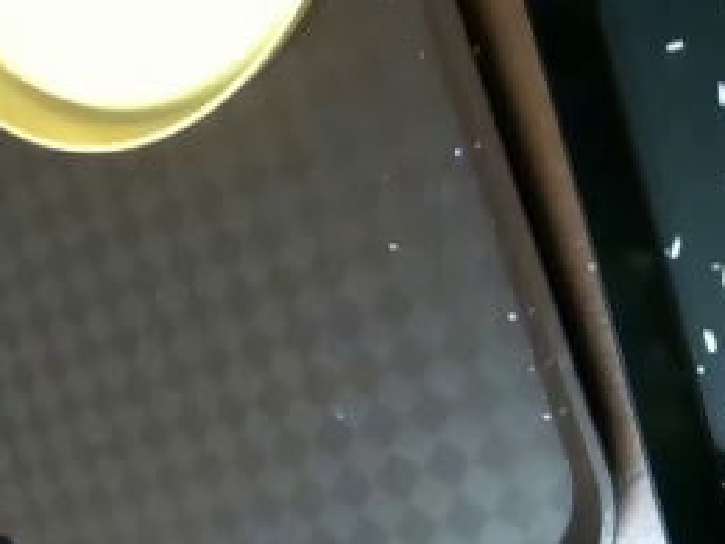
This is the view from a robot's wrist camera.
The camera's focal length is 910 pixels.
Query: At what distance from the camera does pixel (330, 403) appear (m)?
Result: Around 0.294 m.
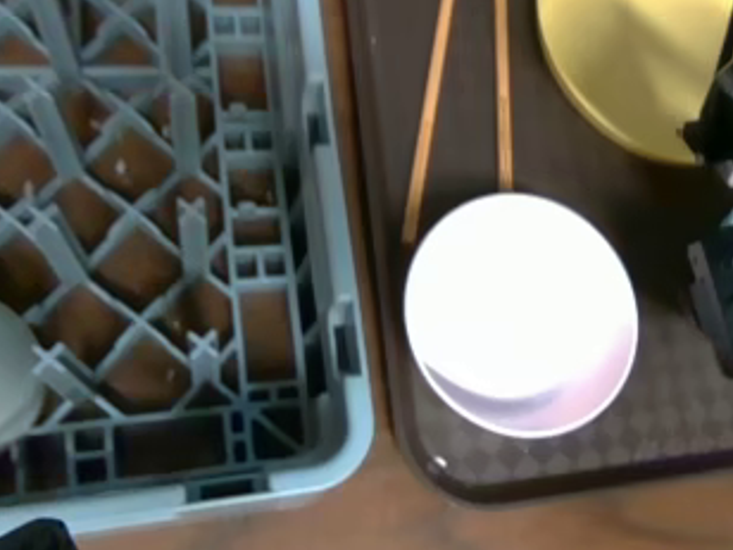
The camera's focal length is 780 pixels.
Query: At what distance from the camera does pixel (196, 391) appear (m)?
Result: Around 0.364 m.
